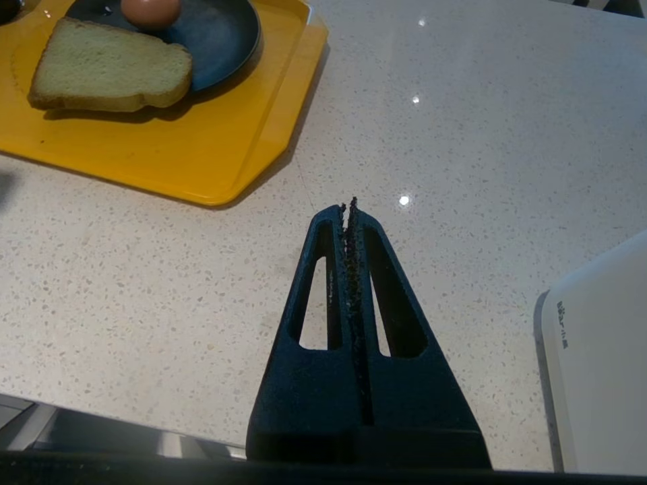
The distance from the camera to the spot at <581, 269> is 307 mm.
In the comparison between the spot at <283, 221> and the spot at <237, 62>, the closer to the camera is the spot at <283, 221>.
From where the picture was taken, the spot at <629, 140> is about 448 mm away.
The distance between the lens and the spot at <583, 462> is 277 mm.
The photo places the spot at <218, 46> at a depth of 450 mm.
A string stretched from the spot at <583, 462> to the spot at <581, 269> would measure 124 mm.
